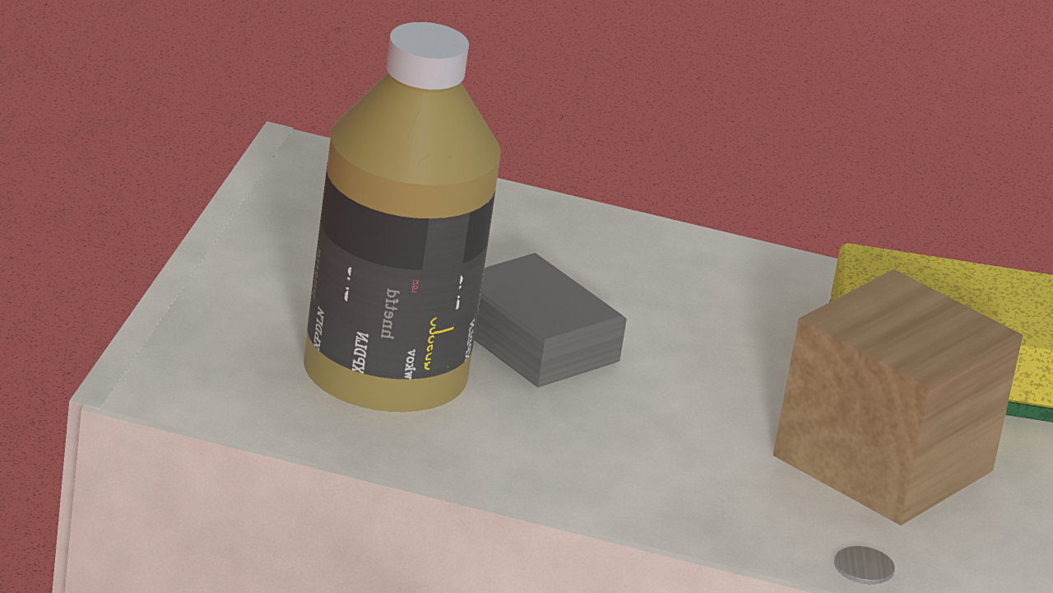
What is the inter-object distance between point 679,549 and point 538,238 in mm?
233

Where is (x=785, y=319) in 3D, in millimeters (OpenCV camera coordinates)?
(107, 10, 1726)

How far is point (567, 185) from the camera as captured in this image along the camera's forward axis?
2.806 m

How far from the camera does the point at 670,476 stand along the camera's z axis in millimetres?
1609

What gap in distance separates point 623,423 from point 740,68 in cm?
137.6

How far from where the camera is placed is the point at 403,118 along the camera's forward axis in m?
1.575

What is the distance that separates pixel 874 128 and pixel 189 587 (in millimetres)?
1390

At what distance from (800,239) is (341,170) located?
1224 millimetres

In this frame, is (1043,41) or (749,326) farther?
(1043,41)

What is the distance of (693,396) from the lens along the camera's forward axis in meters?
1.663

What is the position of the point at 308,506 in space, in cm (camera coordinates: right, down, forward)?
(-8.3, 8.0, 159.0)

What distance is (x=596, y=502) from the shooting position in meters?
1.586

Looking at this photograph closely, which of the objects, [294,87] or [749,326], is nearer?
[749,326]

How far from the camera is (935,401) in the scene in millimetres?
1578

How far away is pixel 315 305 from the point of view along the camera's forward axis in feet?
5.328

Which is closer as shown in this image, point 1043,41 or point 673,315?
point 673,315

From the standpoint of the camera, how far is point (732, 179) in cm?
284.4
